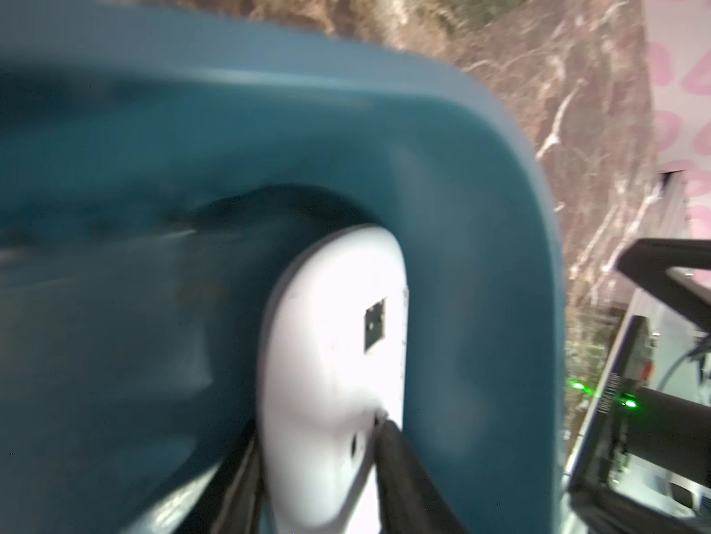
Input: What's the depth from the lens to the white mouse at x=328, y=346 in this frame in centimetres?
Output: The range from the camera to the white mouse at x=328, y=346 is 7.5 cm.
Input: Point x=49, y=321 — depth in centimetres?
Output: Point x=49, y=321 is at a depth of 6.4 cm.
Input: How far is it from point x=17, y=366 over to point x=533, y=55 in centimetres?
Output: The straight-line distance between point x=17, y=366 and point x=533, y=55 is 26.4 cm.
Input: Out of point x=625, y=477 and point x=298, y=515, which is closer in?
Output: Of point x=625, y=477 and point x=298, y=515, nearest the camera position is point x=298, y=515.
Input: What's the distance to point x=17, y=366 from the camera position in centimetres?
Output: Point x=17, y=366 is at a depth of 6.1 cm.
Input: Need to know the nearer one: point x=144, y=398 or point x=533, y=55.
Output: Out of point x=144, y=398 and point x=533, y=55, closest to the camera is point x=144, y=398.
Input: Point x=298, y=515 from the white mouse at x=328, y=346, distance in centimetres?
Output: Point x=298, y=515 and the white mouse at x=328, y=346 sit about 4.2 cm from each other.
